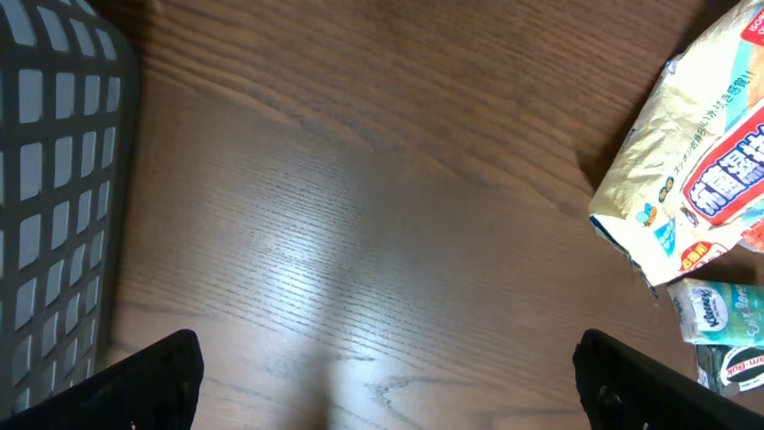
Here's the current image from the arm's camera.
the packet at x=718, y=306 forward offset from the jaw tips along the gripper's axis (centimeters) = 18
lateral correction for the packet at x=718, y=306 = right
